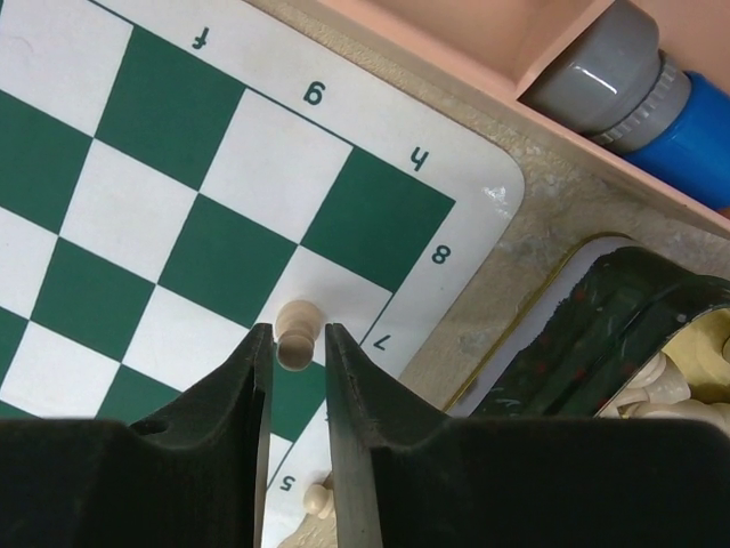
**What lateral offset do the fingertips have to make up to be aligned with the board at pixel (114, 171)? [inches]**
Left by 2.3 in

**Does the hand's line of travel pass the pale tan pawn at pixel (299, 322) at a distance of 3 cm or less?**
Yes

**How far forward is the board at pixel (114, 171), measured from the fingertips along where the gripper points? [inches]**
1.8 in

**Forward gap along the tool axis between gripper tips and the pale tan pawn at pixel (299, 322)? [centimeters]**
1.1 cm

